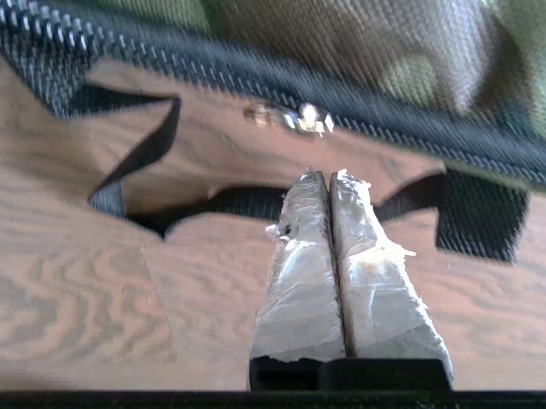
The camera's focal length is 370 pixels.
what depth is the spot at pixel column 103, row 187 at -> It's about 10.6 in away.
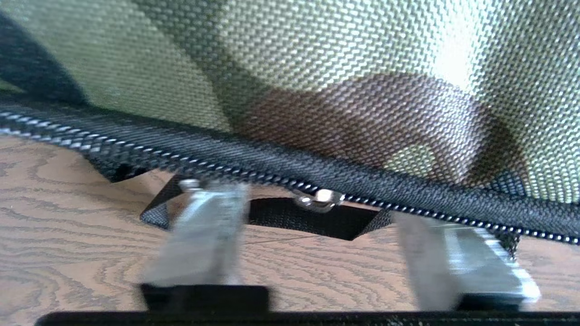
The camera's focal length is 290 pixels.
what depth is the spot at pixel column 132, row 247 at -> It's about 11.3 in away.
